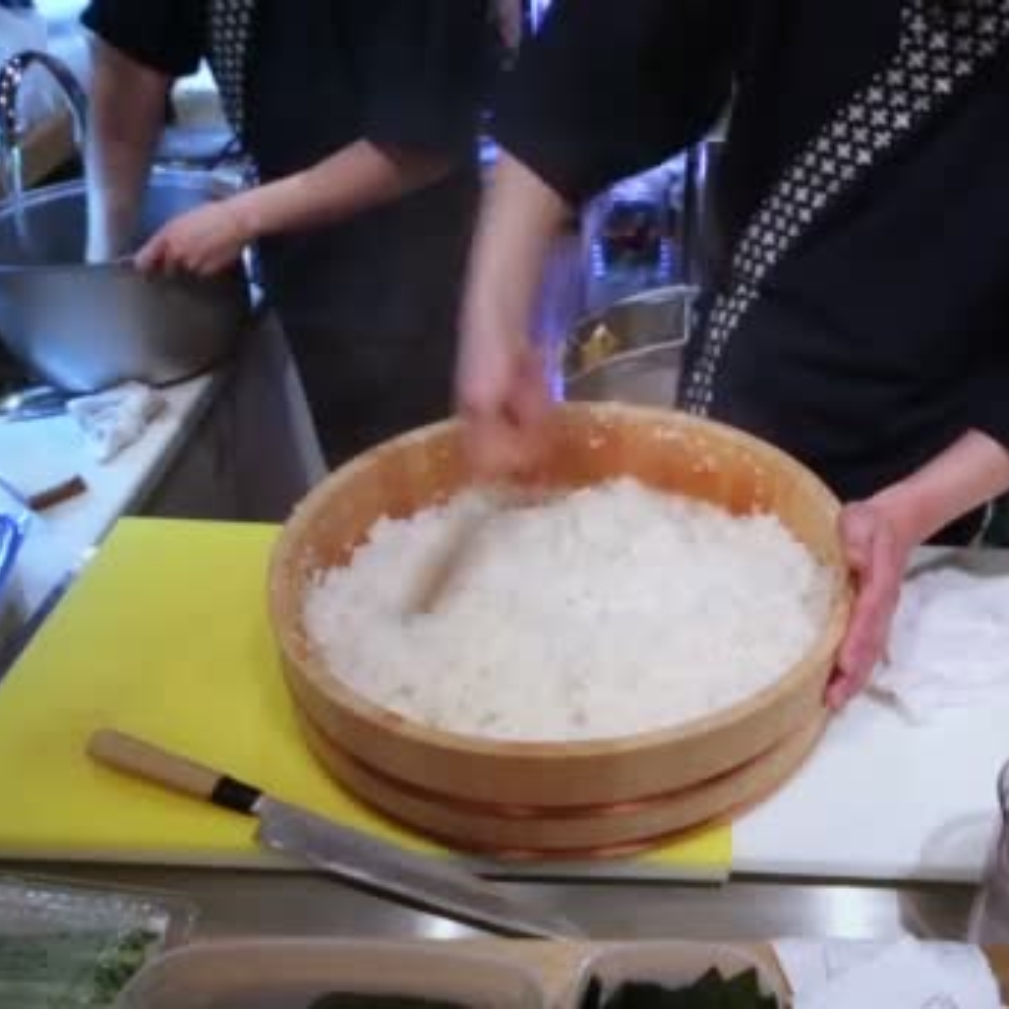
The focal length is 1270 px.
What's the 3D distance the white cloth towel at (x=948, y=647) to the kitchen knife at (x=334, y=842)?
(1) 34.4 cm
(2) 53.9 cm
(2) 53.9 cm
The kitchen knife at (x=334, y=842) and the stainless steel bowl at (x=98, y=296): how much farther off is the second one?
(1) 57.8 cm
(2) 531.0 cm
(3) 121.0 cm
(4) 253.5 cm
(1) 57.8 cm
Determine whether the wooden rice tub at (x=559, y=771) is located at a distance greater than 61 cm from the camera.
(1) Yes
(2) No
(1) Yes
